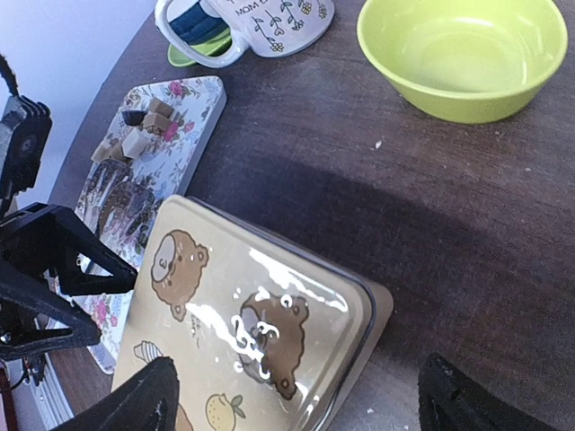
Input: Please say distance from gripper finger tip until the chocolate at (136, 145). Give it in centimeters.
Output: My estimate: 28.9 centimeters.
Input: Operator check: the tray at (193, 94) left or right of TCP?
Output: Left, I think.
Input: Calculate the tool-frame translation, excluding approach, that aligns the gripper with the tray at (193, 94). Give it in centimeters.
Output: The gripper should go 10.4 centimeters left and 8.4 centimeters up.
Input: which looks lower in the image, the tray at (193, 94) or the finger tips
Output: In the image, the finger tips appear lower than the tray at (193, 94).
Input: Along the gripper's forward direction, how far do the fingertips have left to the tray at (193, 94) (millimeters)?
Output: 249 millimeters forward.
